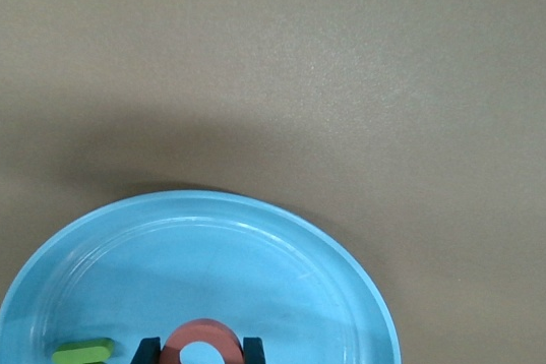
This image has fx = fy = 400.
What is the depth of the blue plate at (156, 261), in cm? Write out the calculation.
Physical size: about 17.2 cm
Edges: (5, 299), (384, 304)
Size in the image = sqrt((384 - 5)^2 + (304 - 299)^2) = 379 px
Depth = focal length * physical size / size in the image = 400 * 17.2 / 379 = 18.2 cm
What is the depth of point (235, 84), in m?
0.178
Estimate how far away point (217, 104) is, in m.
0.181
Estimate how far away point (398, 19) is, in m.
0.171
